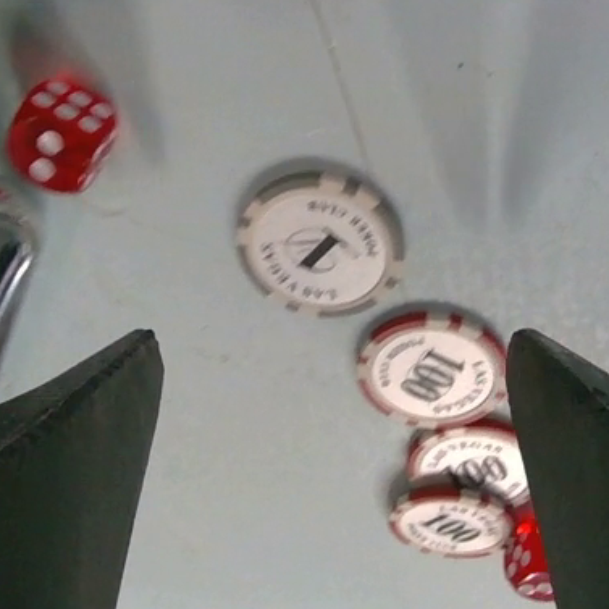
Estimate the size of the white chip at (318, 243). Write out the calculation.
Actual span ≈ 3.9 cm
Opposite edges: (238, 243), (401, 243)
Span in the image = 401 - 238 = 163 px
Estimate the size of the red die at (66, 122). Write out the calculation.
Actual span ≈ 2.3 cm
Opposite edges: (37, 182), (85, 86)
Span in the image = √((85 - 37)² + (182 - 86)²) = 107 px
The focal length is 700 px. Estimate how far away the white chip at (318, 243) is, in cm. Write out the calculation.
Depth = focal length × actual span / span in the image = 700 × 3.9 / 163 = 16.7 cm
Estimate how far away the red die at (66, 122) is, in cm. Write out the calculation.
Depth = focal length × actual span / span in the image = 700 × 2.3 / 107 = 15.0 cm
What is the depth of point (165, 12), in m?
0.14
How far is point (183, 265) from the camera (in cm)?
17.5
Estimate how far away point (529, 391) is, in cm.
13.2
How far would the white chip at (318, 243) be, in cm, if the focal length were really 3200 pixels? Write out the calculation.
Depth = focal length × actual span / span in the image = 3200 × 3.9 / 163 = 76.6 cm
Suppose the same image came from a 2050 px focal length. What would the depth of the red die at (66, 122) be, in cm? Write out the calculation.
Depth = focal length × actual span / span in the image = 2050 × 2.3 / 107 = 44.1 cm
